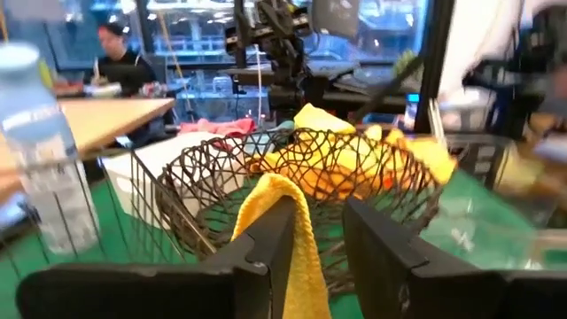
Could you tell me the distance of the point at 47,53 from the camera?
119.03 inches

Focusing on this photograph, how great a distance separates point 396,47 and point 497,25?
0.99m

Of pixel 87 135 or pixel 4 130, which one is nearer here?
pixel 4 130

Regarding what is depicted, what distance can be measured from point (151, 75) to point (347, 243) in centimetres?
259.5

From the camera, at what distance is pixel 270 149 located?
48.2 centimetres

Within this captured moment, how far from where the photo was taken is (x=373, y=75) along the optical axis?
131.8 centimetres

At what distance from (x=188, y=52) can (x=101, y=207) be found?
3235 mm

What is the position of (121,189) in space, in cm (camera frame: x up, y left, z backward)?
(-3.9, 23.9, -41.5)

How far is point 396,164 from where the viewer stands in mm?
402

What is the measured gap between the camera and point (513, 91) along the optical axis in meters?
0.74

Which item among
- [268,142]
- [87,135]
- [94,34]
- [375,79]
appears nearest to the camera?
[268,142]

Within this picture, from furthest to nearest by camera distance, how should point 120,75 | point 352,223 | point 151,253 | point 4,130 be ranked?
point 120,75, point 151,253, point 4,130, point 352,223

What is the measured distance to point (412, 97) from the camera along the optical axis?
1.01 metres

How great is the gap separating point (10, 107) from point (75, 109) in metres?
0.95

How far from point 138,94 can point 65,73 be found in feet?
6.12

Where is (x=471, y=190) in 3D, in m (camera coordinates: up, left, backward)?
(-0.050, -0.333, -0.509)

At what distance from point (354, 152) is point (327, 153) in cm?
4.6

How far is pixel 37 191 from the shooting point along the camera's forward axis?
1.063ft

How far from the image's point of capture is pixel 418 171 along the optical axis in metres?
0.35

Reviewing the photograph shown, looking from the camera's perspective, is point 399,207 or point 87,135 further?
point 87,135

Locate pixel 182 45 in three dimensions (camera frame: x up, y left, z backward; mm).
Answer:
(1332, 1177, -3255)

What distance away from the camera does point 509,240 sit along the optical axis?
1.239 ft

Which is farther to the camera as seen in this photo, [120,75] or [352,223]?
[120,75]
